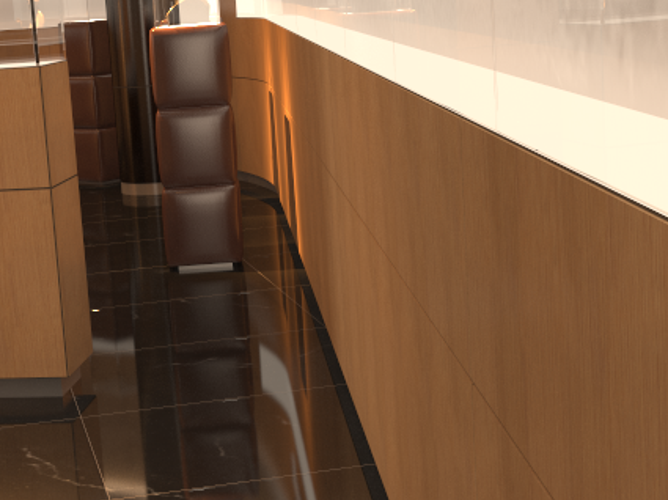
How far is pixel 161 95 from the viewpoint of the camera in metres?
8.37

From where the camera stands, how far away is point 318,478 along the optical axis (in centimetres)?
492

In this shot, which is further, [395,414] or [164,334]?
[164,334]

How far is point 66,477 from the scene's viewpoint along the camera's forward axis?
5.04m

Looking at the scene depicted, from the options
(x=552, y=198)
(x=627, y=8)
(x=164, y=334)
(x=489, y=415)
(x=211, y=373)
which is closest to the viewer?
(x=627, y=8)

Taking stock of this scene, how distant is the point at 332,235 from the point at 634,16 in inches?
169

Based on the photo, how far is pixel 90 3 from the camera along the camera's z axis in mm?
12371

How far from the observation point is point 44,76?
5.77 metres

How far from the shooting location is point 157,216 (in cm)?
1075

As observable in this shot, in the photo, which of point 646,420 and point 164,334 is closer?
point 646,420

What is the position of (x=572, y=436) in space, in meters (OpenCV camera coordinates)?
(0.33, 0.26, 1.97)

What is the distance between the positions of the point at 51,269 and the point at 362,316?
66.6 inches

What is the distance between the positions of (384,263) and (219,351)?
2.75 metres

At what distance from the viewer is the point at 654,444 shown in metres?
1.60

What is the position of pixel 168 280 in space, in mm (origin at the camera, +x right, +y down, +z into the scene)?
(-994, 185, 8353)

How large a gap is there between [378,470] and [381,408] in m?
0.61

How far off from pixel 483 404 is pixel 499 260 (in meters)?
0.37

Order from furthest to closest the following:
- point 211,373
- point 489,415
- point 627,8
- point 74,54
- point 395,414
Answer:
point 74,54 > point 211,373 > point 395,414 > point 489,415 > point 627,8

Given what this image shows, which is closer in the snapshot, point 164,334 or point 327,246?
point 327,246

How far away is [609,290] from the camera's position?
68.0 inches

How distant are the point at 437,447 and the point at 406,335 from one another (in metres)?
0.48

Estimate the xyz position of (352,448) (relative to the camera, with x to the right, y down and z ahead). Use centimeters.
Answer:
(7, 74, 522)

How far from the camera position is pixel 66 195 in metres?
6.03
